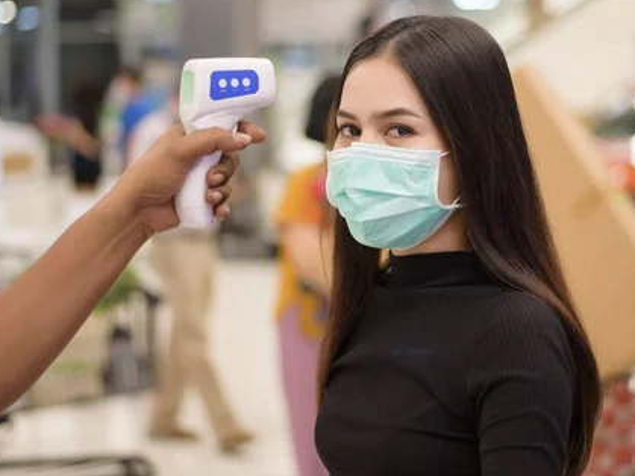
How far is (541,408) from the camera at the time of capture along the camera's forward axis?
1664 millimetres

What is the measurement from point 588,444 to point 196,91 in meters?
0.77

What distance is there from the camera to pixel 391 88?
186cm

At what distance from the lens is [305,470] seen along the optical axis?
4001 mm

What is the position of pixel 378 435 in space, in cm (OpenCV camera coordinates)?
(8, 27, 181)

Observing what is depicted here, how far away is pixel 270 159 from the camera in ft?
58.6

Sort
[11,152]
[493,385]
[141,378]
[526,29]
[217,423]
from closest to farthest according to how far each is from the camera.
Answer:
1. [493,385]
2. [217,423]
3. [141,378]
4. [526,29]
5. [11,152]

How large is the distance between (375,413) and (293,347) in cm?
229

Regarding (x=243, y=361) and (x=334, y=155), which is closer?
(x=334, y=155)

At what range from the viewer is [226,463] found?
237 inches

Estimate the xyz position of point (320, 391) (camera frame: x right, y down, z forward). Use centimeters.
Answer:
(0, 25, 211)

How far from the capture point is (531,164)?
1912mm

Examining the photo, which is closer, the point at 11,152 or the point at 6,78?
the point at 11,152

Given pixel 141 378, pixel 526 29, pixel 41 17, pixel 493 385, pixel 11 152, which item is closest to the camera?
pixel 493 385

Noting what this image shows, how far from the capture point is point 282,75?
86.1ft

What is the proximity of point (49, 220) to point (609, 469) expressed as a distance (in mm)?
13447

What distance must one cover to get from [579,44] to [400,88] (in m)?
15.0

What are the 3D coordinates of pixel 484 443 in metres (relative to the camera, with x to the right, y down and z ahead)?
(0.21, 0.26, 1.67)

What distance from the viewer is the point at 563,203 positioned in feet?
12.9

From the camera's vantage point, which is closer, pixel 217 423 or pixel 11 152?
pixel 217 423

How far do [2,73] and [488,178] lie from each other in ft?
96.9

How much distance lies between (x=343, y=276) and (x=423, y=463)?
1.53ft

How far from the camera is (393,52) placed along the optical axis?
1884 mm
